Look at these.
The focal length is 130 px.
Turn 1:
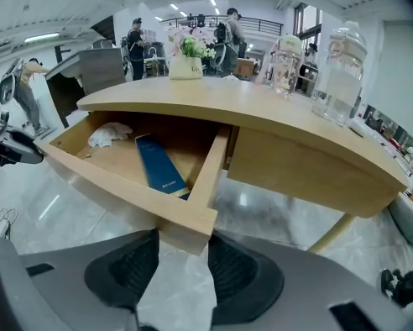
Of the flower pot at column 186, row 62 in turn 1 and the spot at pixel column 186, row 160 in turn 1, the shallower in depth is the spot at pixel column 186, row 160 in turn 1.
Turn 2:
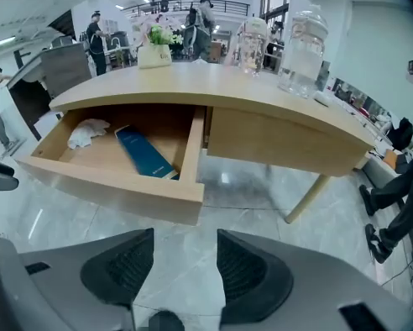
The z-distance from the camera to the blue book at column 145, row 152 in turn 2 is 19.0 cm.
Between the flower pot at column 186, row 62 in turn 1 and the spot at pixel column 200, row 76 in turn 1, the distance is 8.6 cm.
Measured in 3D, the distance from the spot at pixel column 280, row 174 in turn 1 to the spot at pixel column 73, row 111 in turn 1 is 199.5 cm.
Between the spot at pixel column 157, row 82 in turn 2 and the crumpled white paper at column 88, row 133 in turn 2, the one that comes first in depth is the spot at pixel column 157, row 82 in turn 2.
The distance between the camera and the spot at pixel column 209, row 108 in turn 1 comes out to 13.9 cm.
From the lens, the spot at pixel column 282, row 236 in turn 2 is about 46.9 cm away.
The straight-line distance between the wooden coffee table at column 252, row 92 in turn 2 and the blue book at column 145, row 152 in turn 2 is 19.4 cm.
